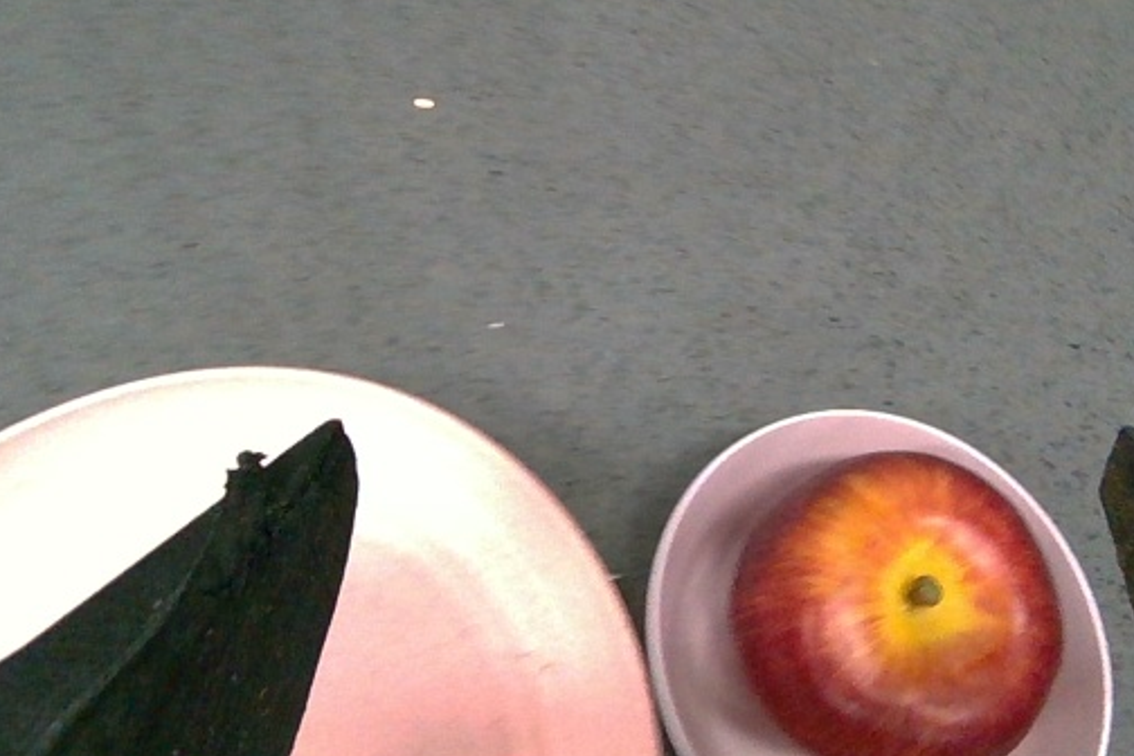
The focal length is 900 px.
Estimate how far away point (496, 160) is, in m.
0.35
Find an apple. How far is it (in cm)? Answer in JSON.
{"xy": [896, 624], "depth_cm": 20.2}
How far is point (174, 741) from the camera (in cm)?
6.8
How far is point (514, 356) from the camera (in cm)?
30.4
